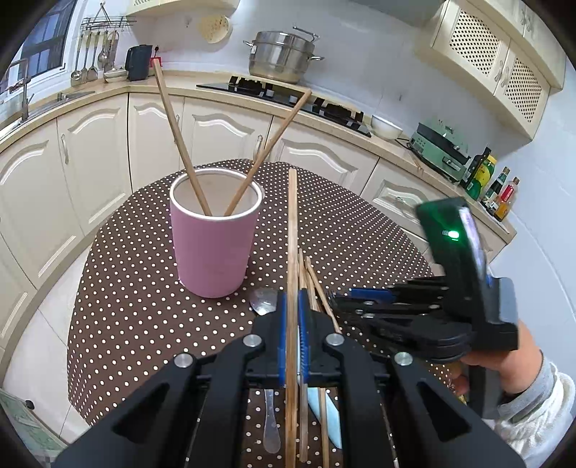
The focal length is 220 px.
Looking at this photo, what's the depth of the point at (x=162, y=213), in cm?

27.1

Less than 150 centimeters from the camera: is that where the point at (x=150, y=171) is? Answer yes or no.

Yes.

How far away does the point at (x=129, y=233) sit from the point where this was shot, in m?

0.230

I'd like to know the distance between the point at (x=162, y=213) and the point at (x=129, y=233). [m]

0.057

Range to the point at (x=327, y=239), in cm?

33.6

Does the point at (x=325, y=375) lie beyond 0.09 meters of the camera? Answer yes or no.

No.

